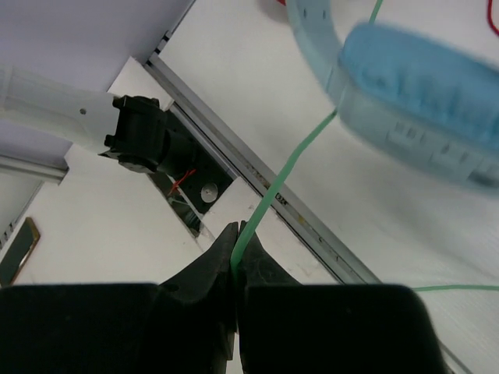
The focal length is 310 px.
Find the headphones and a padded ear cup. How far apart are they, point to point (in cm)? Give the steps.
Headphones: pixel (411, 95), depth: about 13.7 cm
Padded ear cup: pixel (432, 82), depth: about 13.4 cm
Offset across the image: about 0.9 cm
Depth offset = 13.7 - 13.4 = 0.3 cm
Straight-line distance = sqrt(offset across the image^2 + depth offset^2) = sqrt(0.9^2 + 0.3^2) = 0.9 cm
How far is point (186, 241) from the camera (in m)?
0.469
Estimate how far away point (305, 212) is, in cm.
37.9
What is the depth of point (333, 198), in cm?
36.4
